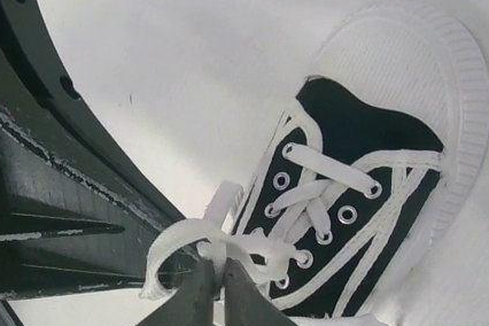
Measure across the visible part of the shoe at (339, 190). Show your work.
Physical span ≈ 9.3 cm
Edges: (274, 134), (420, 259)
Apparent span = √((420 − 274)² + (259 − 134)²) = 192 px
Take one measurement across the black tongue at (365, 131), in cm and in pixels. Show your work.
Physical span ≈ 2.7 cm
Edges: (351, 162), (376, 108)
Apparent span = √((376 − 351)² + (162 − 108)²) = 60 px
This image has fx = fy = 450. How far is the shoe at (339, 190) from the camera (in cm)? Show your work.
Distance from the camera = focal length × physical span / apparent span = 450 × 9.3 / 192 = 21.8 cm
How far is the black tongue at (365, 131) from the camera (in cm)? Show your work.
Distance from the camera = focal length × physical span / apparent span = 450 × 2.7 / 60 = 20.2 cm
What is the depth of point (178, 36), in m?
0.319
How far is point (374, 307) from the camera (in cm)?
21.9
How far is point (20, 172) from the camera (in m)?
0.143
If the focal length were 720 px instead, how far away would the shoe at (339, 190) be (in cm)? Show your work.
Distance from the camera = focal length × physical span / apparent span = 720 × 9.3 / 192 = 34.9 cm
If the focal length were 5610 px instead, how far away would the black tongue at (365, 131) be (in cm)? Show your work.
Distance from the camera = focal length × physical span / apparent span = 5610 × 2.7 / 60 = 252.5 cm
